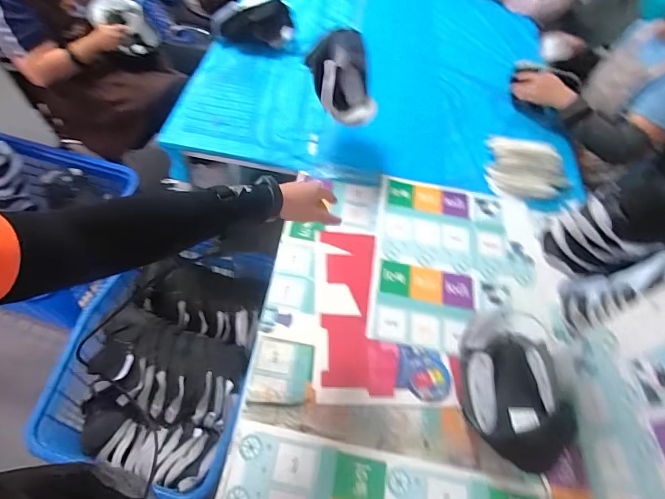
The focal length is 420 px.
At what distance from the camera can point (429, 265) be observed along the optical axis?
101.1 centimetres

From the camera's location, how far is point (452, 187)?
3.766 feet

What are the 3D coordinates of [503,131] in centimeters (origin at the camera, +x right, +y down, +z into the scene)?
(52.0, -36.2, 129.1)

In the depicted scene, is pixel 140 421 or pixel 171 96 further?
pixel 171 96

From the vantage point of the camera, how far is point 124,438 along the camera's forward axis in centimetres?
122.6

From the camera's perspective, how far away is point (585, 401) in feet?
2.504

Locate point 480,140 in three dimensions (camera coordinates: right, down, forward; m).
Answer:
(0.440, -0.330, 1.266)

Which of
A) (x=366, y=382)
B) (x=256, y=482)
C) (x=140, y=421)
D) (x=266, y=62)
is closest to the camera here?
(x=256, y=482)

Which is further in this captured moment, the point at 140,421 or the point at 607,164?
the point at 607,164

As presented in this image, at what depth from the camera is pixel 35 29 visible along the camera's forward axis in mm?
1292

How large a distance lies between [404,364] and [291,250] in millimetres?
356

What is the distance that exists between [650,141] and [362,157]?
2.886 feet

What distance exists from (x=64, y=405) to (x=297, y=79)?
121.1 centimetres

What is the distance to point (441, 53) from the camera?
1590 millimetres

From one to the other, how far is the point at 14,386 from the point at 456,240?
5.218 ft

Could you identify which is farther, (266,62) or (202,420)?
(266,62)

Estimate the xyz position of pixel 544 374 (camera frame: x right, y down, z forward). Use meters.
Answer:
(0.376, 0.221, 0.786)

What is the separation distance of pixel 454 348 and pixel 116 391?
3.341 feet

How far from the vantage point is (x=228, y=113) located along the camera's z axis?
4.109 ft

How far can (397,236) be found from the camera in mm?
1043

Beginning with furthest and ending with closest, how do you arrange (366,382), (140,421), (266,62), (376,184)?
(266,62) → (140,421) → (376,184) → (366,382)

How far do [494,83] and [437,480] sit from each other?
126.5cm

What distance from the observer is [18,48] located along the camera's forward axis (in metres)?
1.272
